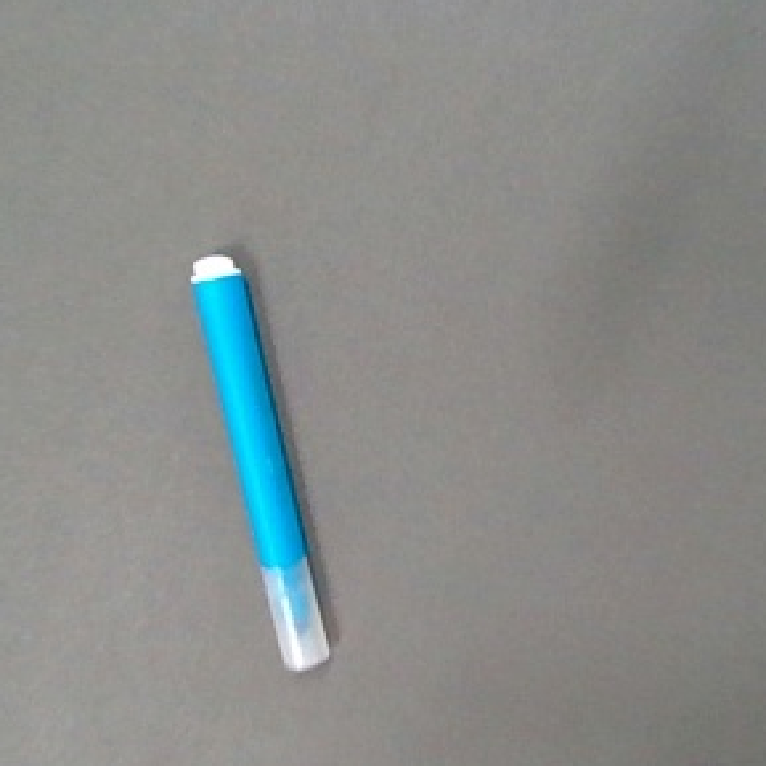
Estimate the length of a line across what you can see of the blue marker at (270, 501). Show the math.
Actual size ≈ 13.4 cm
Opposite edges: (213, 258), (310, 665)
Size in the image = sqrt((310 - 213)^2 + (665 - 258)^2) = 418 px
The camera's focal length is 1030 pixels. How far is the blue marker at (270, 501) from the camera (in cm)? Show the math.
Distance = focal length * actual size / size in the image = 1030 * 13.4 / 418 = 33.0 cm
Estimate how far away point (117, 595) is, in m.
0.342
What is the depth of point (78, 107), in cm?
31.1
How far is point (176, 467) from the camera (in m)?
0.334
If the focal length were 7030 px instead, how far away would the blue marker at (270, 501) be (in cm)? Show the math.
Distance = focal length * actual size / size in the image = 7030 * 13.4 / 418 = 225.4 cm
